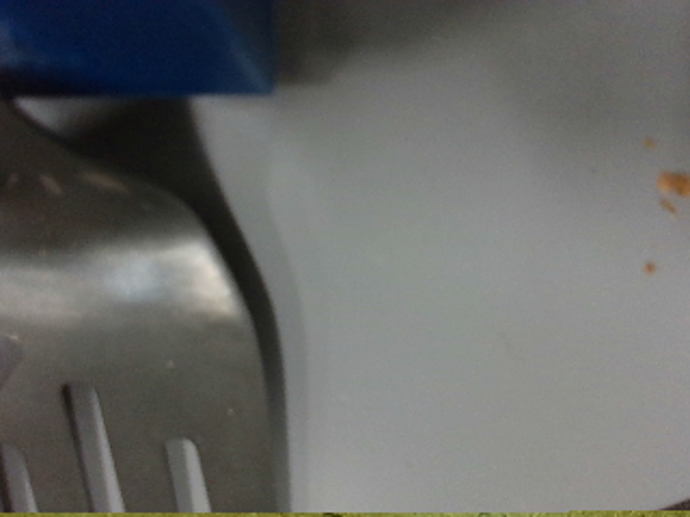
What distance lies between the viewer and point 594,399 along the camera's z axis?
0.080 metres

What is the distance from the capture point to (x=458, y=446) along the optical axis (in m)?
0.082

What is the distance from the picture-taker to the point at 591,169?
0.070 m

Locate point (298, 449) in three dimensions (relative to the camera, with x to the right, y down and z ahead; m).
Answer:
(-0.007, 0.024, 0.082)

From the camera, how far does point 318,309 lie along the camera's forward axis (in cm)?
7.5

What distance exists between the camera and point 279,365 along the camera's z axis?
78 millimetres

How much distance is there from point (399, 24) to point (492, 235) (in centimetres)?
2.4

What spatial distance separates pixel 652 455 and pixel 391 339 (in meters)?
0.036

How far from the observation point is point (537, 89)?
0.068 m

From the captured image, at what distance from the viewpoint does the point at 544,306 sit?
7.6 centimetres

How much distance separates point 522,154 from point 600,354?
0.026m

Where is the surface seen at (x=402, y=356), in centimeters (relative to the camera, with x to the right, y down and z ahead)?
(0.5, 1.2, 7.7)

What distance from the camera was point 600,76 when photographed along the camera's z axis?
0.067 meters

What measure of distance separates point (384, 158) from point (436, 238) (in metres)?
0.011

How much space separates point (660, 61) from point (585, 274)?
2.3 cm

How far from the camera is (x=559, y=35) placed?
2.59 inches

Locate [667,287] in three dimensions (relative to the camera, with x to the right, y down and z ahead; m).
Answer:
(0.035, 0.004, 0.075)
